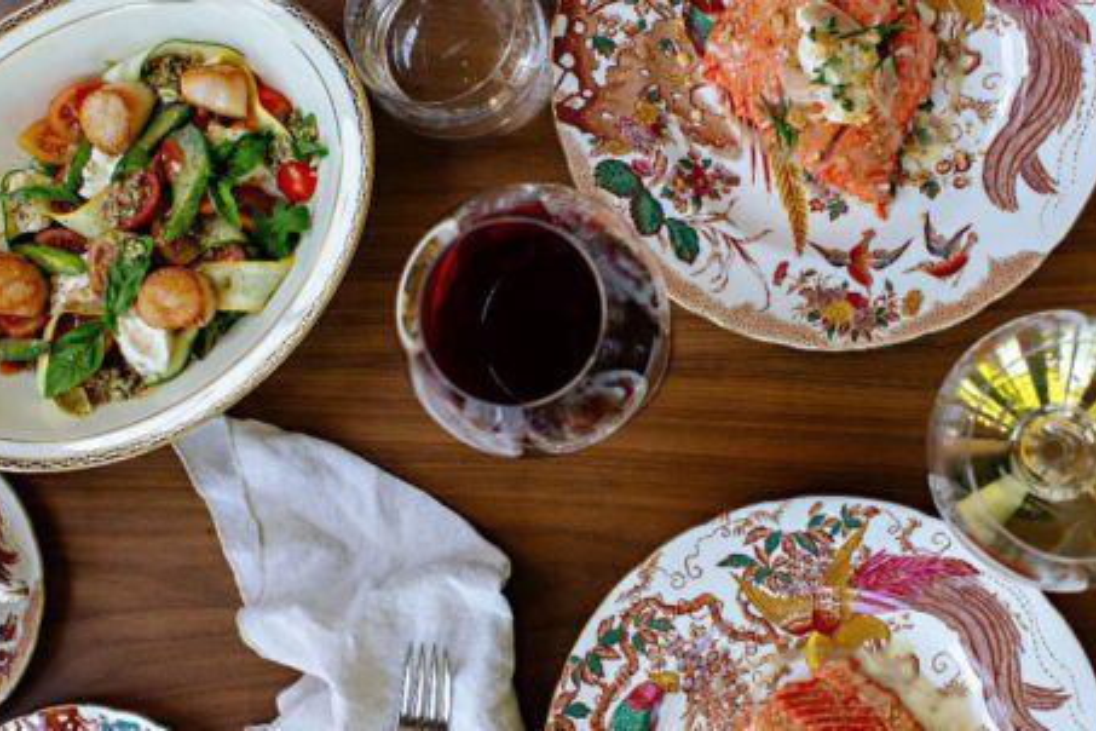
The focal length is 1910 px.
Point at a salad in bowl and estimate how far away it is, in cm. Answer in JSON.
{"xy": [129, 226], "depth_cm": 80.0}
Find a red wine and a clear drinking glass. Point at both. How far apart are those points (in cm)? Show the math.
Red wine: pixel (511, 311), depth ≈ 69.3 cm
Clear drinking glass: pixel (1068, 449), depth ≈ 77.5 cm
Difference across the image ≈ 22.6 cm
Depth difference = 77.5 − 69.3 = 8.2 cm
Distance = √(difference across the image² + depth difference²) = √(22.6² + 8.2²) = 24.0 cm
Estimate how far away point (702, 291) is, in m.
0.785
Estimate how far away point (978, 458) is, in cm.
76.7
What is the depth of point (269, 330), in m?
0.781
